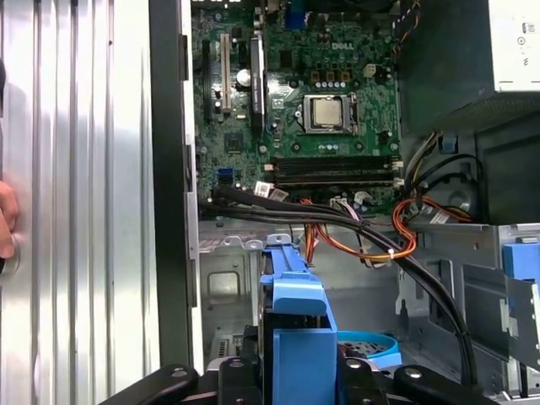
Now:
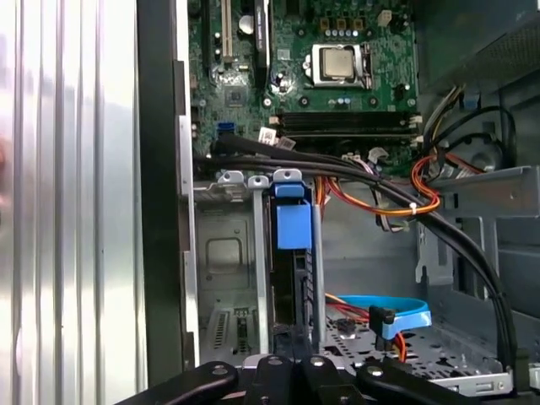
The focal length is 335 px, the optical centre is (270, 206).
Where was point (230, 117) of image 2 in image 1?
[229, 163]
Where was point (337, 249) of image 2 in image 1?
[325, 279]
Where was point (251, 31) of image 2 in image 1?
[247, 84]
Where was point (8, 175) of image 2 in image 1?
[27, 219]
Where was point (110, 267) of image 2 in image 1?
[119, 295]
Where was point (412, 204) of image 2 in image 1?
[390, 250]
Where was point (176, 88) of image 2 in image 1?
[184, 169]
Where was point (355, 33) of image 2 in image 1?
[343, 84]
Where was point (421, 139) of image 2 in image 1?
[402, 182]
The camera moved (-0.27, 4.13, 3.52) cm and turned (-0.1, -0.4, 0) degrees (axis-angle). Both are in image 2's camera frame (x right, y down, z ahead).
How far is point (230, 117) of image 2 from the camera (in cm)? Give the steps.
Same point in image 1: (229, 163)
Lens distortion: small
Without the rotation = (229, 163) rotated by (0.1, 0.4, 0) degrees = (231, 162)
Shift in y = 162 − 117 = 45 px
Pixels from centre = 162 − 206 = -44 px
Depth = (focal length × move down − pixels from centre × move ahead) / shift = (335 × 4.13 − (-44) × 3.52) / 45 = (1383.55 − (-154.88)) / 45 = 1538.43 / 45 = 34.2 cm
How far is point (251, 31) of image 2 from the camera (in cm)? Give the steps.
Same point in image 1: (247, 84)
Lens distortion: small
Without the rotation = (247, 84) rotated by (0.1, 0.4, 0) degrees = (249, 83)
Shift in y = 83 − 31 = 52 px
Pixels from centre = 83 − 206 = -123 px
Depth = (focal length × move down − pixels from centre × move ahead) / shift = (335 × 4.13 − (-123) × 3.52) / 52 = (1383.55 − (-432.96)) / 52 = 1816.51 / 52 = 34.9 cm
